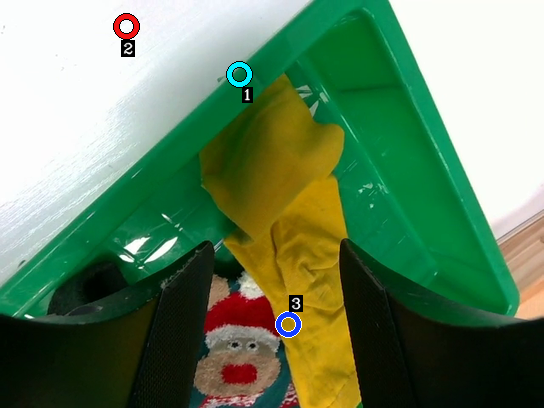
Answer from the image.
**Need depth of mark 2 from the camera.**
~15.0 centimetres.

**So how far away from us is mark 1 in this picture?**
~11.5 centimetres.

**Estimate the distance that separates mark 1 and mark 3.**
~14.3 centimetres.

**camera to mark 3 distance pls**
~19.7 centimetres.

